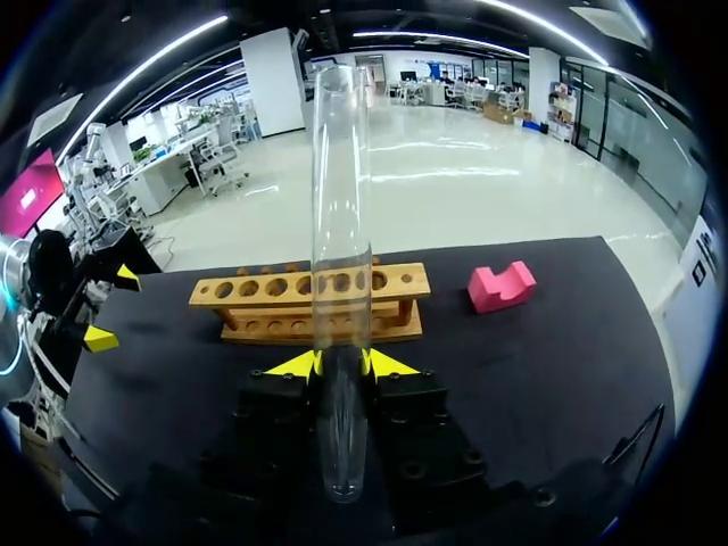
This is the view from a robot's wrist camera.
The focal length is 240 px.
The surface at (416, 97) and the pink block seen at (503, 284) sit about 256 inches from each other.
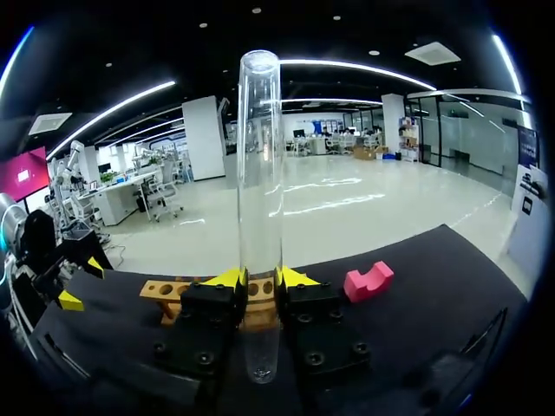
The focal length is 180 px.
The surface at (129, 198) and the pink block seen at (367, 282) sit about 167 inches from each other.
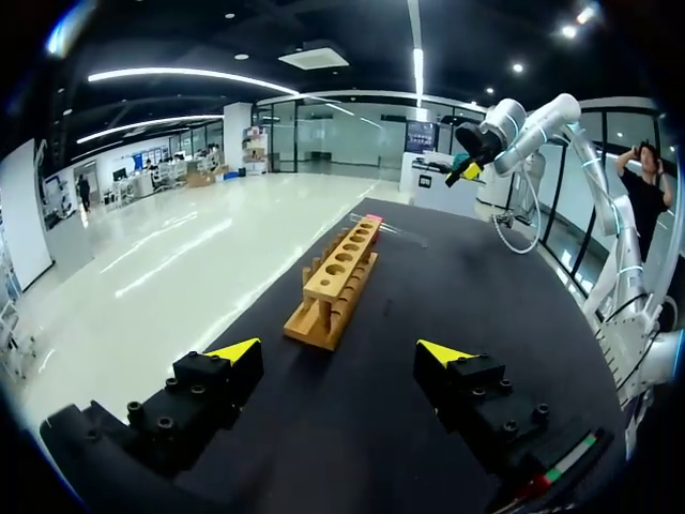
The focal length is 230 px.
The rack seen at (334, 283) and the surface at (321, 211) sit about 131 inches from each other.
